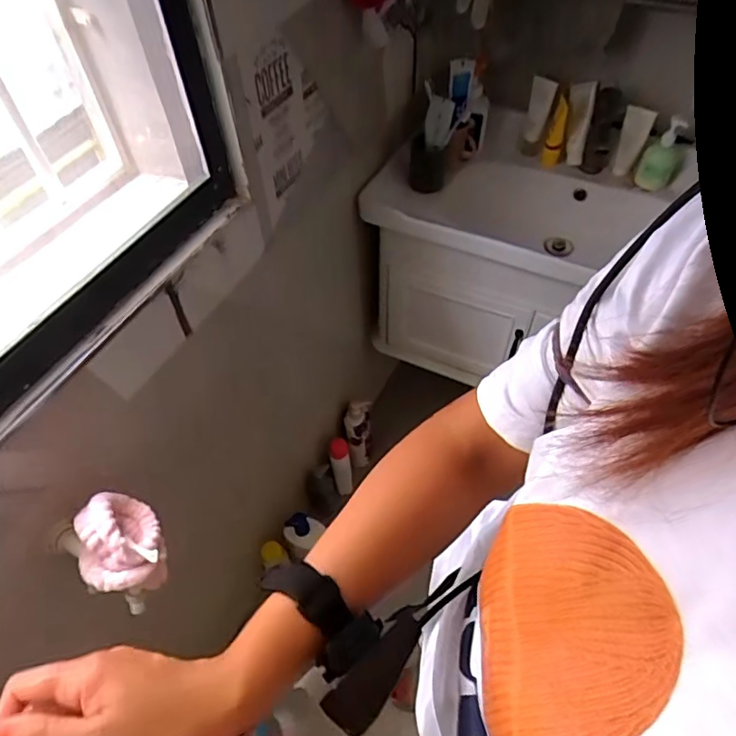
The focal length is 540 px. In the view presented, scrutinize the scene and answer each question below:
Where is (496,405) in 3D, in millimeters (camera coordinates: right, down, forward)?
(84, 25, 357)

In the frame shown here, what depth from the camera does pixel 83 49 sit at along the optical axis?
749 millimetres

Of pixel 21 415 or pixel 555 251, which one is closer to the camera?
pixel 21 415

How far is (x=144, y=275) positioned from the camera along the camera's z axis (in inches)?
27.73

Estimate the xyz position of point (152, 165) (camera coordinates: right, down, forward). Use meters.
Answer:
(-0.351, -0.329, 0.888)

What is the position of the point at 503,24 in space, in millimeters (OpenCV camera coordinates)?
(279, -705, 1120)

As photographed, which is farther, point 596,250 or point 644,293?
point 596,250

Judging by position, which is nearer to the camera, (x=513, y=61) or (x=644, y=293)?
(x=644, y=293)

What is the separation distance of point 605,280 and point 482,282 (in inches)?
34.40

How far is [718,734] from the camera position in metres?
0.187

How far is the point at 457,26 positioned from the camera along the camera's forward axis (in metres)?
1.228

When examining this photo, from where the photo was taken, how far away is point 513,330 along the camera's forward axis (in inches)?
47.70

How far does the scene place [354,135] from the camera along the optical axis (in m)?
1.074

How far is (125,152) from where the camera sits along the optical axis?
0.870 m

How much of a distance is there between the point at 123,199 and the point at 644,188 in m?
1.056

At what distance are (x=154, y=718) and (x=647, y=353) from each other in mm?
313

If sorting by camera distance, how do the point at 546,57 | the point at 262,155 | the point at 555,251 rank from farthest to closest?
the point at 555,251
the point at 546,57
the point at 262,155

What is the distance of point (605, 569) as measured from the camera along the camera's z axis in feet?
0.793

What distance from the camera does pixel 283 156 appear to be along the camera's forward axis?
0.862 meters

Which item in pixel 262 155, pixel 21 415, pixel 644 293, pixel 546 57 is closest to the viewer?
pixel 644 293

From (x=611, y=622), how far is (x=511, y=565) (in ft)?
0.178

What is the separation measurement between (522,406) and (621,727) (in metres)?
0.172

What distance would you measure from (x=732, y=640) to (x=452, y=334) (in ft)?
3.752
